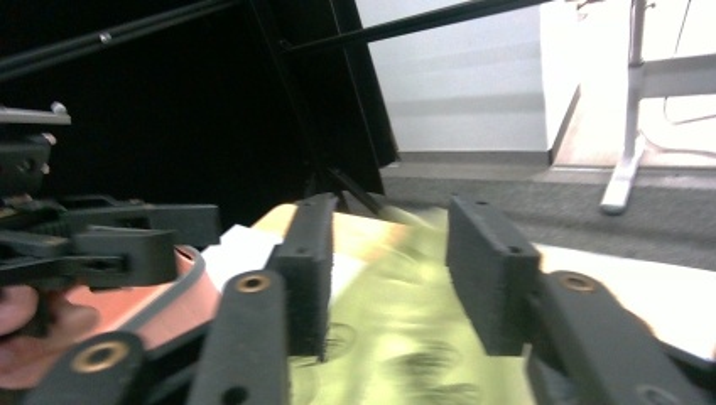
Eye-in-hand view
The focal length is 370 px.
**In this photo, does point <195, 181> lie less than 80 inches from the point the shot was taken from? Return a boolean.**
True

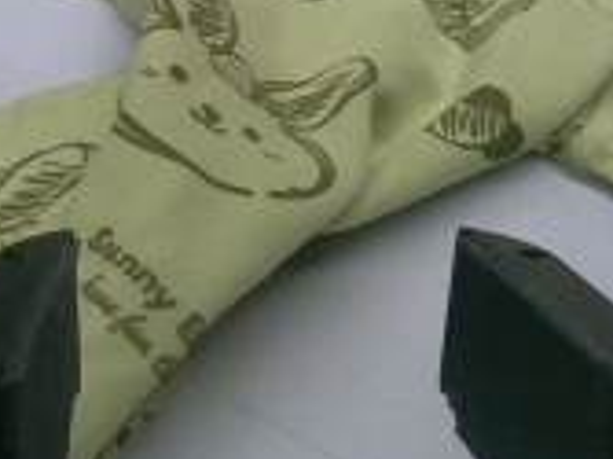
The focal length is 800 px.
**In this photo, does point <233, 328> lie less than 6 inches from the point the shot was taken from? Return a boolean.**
False

